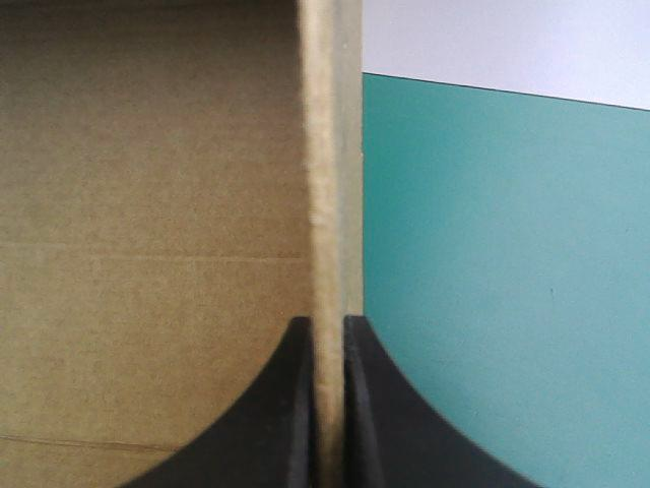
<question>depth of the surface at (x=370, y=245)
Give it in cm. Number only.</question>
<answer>51.9</answer>
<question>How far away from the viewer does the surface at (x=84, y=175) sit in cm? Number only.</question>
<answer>18.4</answer>
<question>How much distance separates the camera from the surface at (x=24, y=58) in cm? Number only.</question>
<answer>18.0</answer>
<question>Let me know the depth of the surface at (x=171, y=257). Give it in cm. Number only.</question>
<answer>18.6</answer>
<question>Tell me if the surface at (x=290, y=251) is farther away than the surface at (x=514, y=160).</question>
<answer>no</answer>
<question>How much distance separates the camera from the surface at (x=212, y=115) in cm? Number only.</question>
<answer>18.0</answer>
